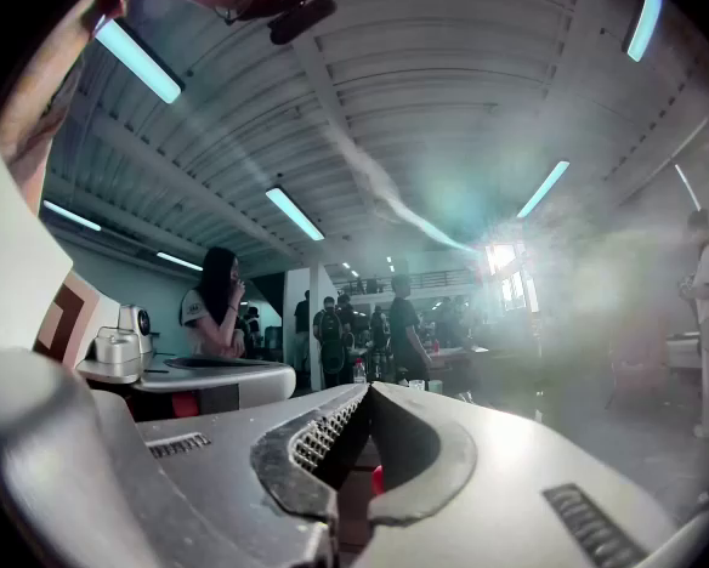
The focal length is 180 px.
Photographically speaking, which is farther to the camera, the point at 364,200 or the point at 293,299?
the point at 293,299

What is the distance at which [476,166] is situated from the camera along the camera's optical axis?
190.8cm

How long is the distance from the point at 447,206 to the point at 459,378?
10.657 feet

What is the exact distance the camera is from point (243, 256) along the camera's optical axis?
4295 millimetres

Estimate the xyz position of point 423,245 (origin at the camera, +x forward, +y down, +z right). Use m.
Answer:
(3.862, -0.862, 1.515)

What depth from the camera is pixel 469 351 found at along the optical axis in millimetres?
2391

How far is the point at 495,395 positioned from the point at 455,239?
3.270m

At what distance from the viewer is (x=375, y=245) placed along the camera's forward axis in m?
4.055

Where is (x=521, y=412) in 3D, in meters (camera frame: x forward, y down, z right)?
(1.560, 1.719, 2.216)

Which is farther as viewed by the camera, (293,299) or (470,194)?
(293,299)

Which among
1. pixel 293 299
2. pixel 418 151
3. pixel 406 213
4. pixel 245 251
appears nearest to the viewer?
pixel 418 151

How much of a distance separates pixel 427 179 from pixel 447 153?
466 millimetres

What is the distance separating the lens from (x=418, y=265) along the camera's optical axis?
14.307 feet

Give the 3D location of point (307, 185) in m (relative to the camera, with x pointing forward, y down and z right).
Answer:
(2.351, -1.367, -0.657)

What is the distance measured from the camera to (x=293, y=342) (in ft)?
13.836

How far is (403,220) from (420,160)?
4.223 ft

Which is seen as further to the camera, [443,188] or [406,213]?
[406,213]

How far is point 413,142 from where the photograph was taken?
171.4cm

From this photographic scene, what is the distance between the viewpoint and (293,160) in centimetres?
194.3

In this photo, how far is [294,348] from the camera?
13.413ft

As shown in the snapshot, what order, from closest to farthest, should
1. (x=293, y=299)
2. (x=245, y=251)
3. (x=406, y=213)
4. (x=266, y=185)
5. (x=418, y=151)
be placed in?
(x=418, y=151), (x=266, y=185), (x=406, y=213), (x=245, y=251), (x=293, y=299)

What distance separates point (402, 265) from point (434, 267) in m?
0.831

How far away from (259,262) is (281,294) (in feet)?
3.478
